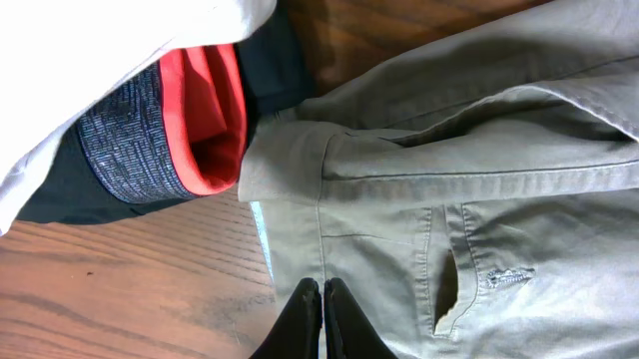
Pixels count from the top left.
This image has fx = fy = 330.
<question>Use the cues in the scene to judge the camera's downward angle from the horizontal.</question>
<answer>Roughly 77 deg</answer>
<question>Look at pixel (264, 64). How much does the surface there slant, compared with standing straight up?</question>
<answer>Roughly 62 deg</answer>
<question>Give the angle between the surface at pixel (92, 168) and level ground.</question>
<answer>Roughly 12 deg</answer>
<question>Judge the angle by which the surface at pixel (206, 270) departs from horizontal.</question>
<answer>Roughly 0 deg</answer>
